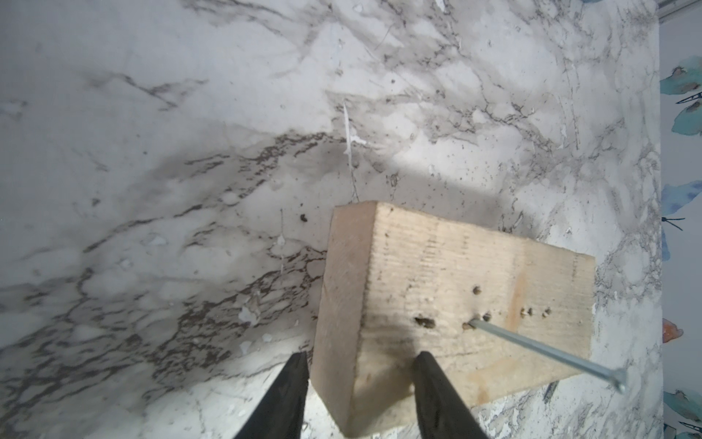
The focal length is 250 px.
1. Hey, which is nearer the camera, the spot at pixel (285, 412) or the spot at pixel (251, 374)?
spot at pixel (285, 412)
2. Estimate depth: the spot at pixel (351, 280). Report lengths in centimeters. Number only.
10
3. At what distance from the camera does the spot at pixel (442, 313) appear? Report lengths in centimeters. Number only.
10
